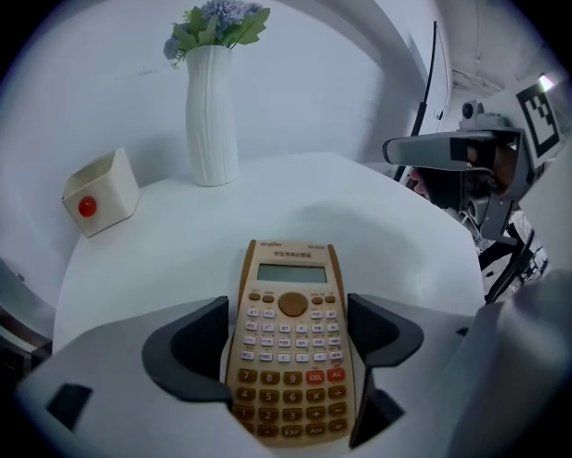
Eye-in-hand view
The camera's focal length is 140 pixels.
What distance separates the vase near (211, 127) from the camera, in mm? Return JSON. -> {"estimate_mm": 181}
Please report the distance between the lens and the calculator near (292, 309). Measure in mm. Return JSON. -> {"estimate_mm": 94}
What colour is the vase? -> The vase is white.
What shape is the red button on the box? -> The red button is round.
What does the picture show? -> A gripper is positioned around a calculator at a white table, with a vase of flowers and a small box with a red button further back.
